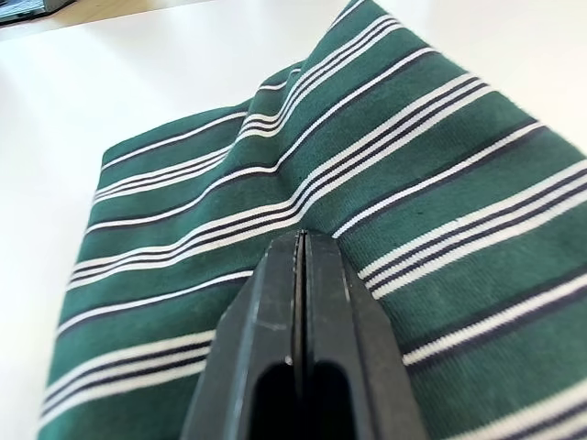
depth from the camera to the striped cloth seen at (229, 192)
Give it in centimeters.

10.8 cm

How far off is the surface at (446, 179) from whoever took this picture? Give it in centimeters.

8.3 cm

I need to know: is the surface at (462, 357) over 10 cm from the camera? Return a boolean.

false

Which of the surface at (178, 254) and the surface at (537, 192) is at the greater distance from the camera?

the surface at (178, 254)

